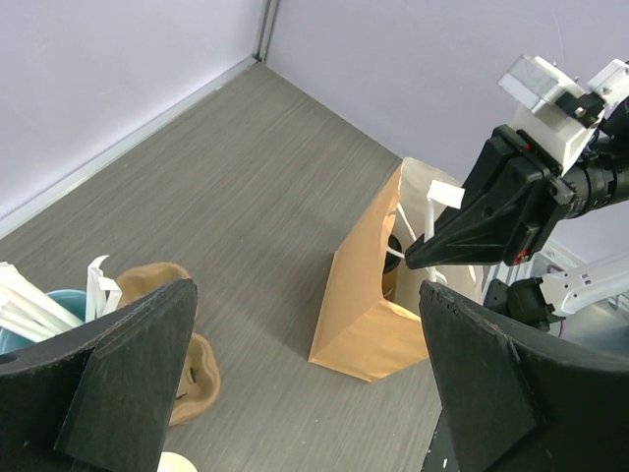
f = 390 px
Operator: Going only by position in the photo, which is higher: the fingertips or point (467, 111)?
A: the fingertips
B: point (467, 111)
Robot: B: point (467, 111)
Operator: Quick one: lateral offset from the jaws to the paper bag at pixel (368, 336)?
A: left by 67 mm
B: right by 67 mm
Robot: B: right by 67 mm
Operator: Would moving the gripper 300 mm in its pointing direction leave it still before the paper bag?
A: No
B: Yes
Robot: A: No
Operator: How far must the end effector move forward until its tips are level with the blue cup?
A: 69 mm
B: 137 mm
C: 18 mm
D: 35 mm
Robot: B: 137 mm
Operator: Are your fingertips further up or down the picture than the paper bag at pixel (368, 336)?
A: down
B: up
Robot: B: up
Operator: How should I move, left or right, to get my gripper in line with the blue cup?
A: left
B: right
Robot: A: left
